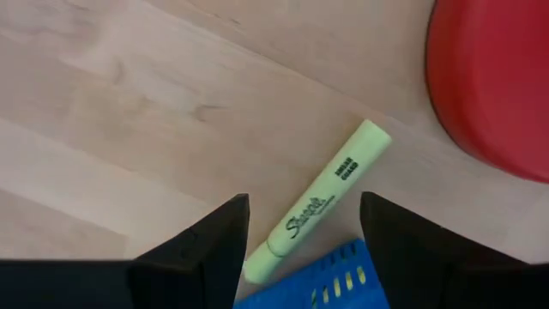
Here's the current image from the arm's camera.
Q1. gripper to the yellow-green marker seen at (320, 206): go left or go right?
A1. Going by the photo, right.

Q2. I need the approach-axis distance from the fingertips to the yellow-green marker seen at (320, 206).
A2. About 3.4 centimeters, forward only.

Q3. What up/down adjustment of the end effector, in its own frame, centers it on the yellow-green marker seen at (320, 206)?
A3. It's 2.1 centimeters down.

